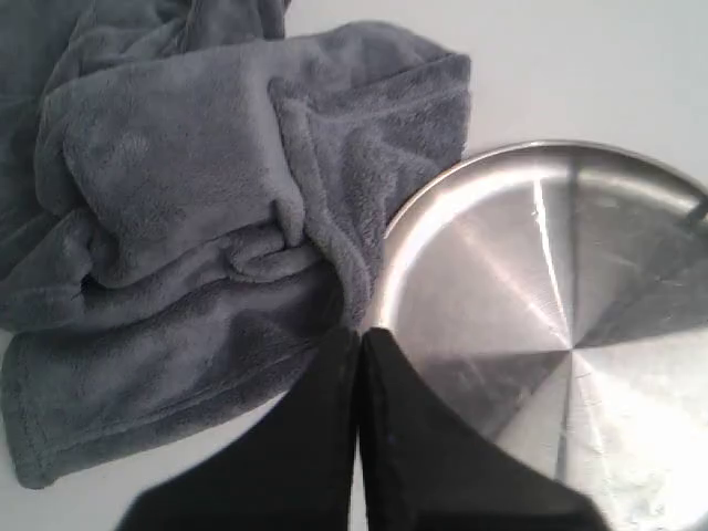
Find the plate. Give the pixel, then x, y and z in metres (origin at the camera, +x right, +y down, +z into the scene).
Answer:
(531, 299), at (0.109, 0.034, 0.334)

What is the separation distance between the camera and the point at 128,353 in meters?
0.305

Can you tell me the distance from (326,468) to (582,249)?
12.40 inches

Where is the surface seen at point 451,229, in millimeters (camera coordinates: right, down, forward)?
(62, -9, 345)

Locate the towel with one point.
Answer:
(188, 210)

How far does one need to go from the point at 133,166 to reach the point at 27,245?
97 millimetres

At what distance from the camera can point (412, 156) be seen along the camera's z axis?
0.342 metres

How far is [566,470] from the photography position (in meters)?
0.306

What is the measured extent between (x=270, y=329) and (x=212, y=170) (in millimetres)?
100

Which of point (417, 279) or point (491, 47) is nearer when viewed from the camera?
point (417, 279)

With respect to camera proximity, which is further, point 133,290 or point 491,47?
point 491,47

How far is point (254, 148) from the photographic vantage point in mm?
283

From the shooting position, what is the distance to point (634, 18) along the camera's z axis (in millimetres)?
396

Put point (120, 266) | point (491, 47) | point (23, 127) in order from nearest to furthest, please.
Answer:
point (120, 266) → point (23, 127) → point (491, 47)

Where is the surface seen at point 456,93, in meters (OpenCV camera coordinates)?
(0.068, -0.099, 0.359)

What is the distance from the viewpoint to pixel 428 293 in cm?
33.5

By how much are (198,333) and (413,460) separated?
0.269 m

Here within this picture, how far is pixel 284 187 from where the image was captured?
29.2 centimetres

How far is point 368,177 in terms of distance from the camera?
32.4 cm
